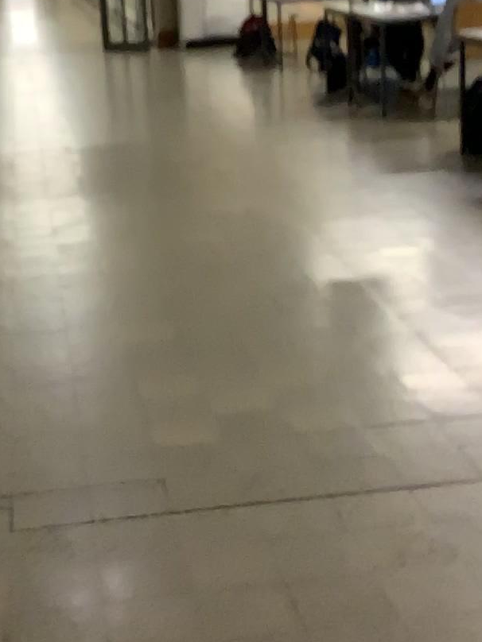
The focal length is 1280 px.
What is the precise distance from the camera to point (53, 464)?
3.44 meters

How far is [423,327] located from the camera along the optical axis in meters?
4.32

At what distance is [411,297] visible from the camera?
4.62m

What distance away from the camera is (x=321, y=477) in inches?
129

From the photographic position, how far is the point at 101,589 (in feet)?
9.19

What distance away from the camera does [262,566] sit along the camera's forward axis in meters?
2.87

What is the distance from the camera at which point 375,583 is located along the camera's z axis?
2.77 metres
